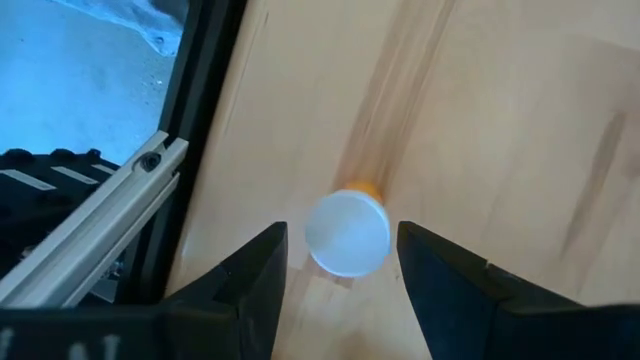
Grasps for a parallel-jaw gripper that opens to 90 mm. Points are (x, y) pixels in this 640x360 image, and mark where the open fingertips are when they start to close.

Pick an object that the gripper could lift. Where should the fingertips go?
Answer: [[301, 186], [415, 241]]

